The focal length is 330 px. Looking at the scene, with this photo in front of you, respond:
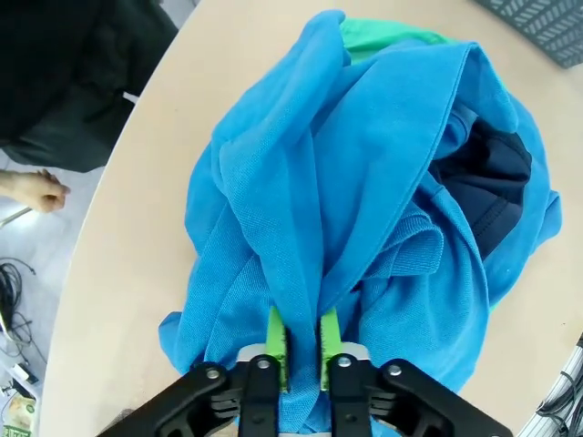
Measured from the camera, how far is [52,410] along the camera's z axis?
0.31 metres

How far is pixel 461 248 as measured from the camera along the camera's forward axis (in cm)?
16.6

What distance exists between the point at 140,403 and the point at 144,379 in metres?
0.04

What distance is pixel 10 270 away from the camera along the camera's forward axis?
119.7 centimetres

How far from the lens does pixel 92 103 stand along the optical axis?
374 mm

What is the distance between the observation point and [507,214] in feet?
0.58

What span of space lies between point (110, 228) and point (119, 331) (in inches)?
4.26

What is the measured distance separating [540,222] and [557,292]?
0.17 metres

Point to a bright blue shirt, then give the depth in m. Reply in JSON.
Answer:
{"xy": [364, 164], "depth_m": 0.145}

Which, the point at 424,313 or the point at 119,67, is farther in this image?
the point at 119,67

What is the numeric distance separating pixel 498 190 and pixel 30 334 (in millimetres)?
1869

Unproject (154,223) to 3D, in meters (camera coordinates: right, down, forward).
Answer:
(-0.129, 0.002, 0.293)

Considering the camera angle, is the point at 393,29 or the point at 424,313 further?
the point at 393,29

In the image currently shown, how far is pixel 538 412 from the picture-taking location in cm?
42.5

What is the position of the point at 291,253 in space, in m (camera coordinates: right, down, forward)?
(0.000, 0.012, 0.127)

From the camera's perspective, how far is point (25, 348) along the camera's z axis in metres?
1.22

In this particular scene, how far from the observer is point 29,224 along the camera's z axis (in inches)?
46.44

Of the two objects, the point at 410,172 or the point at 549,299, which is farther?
the point at 549,299
